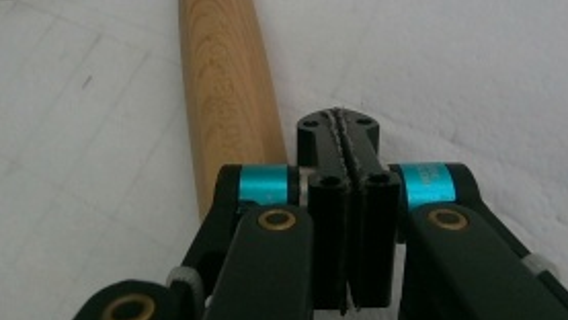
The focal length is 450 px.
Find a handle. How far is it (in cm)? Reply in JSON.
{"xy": [234, 122], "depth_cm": 9.9}
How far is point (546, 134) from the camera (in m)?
0.111
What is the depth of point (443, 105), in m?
0.119
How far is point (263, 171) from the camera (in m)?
0.083
